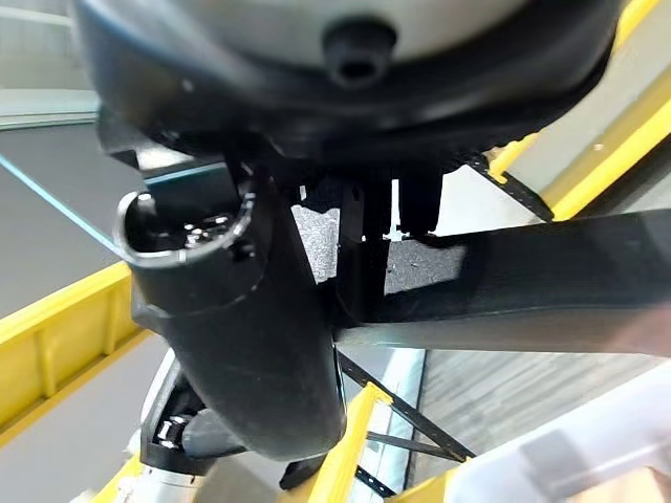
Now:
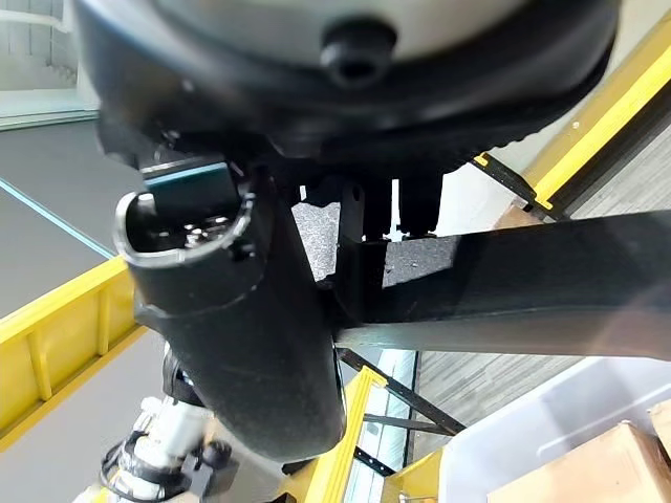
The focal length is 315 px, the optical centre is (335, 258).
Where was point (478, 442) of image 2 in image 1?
[486, 474]
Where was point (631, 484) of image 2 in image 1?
out of view
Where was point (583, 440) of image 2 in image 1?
[601, 480]
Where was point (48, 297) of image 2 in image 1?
[58, 294]
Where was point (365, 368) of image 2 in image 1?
[370, 384]
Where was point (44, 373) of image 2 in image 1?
[49, 370]
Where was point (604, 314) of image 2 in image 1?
moved
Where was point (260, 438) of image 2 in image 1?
on the gripper
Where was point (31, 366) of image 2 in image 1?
[37, 362]
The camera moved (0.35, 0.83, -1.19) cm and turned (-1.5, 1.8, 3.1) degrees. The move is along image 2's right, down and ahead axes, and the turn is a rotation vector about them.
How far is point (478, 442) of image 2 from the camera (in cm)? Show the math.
Match in image 1: (486, 474)
Lens distortion: small
Without the rotation = (486, 474) rotated by (1.5, -1.8, -3.1) degrees = (482, 451)
Shift in y = 451 - 442 = 9 px, too small to triangulate
Estimated depth ~ 57.8 cm
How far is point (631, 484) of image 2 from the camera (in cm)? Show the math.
Match in image 1: out of view, so can't triangulate
Estimated depth ~ 36.7 cm
